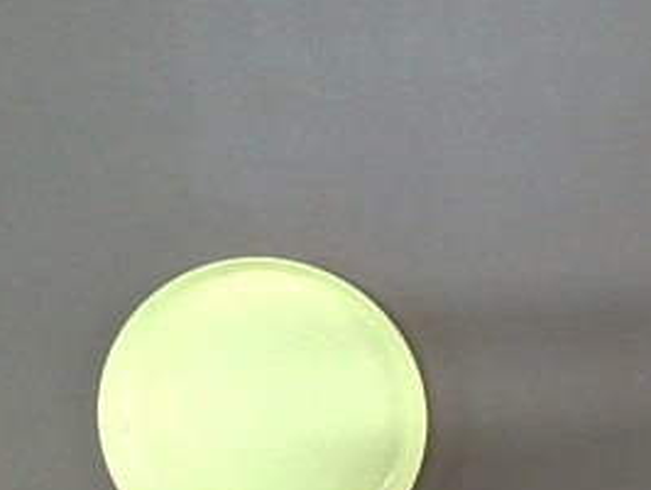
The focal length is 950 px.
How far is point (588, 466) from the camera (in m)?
0.554
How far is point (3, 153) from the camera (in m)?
0.528
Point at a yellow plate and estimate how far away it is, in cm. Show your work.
Position in the image: (260, 415)
Endpoints: (99, 416), (424, 416)
Size in pixels = 424 - 99 = 325 px
Real size ≈ 18.6 cm
Depth = focal length × real size / size in pixels = 950 × 18.6 / 325 = 54.4 cm
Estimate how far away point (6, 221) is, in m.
0.533
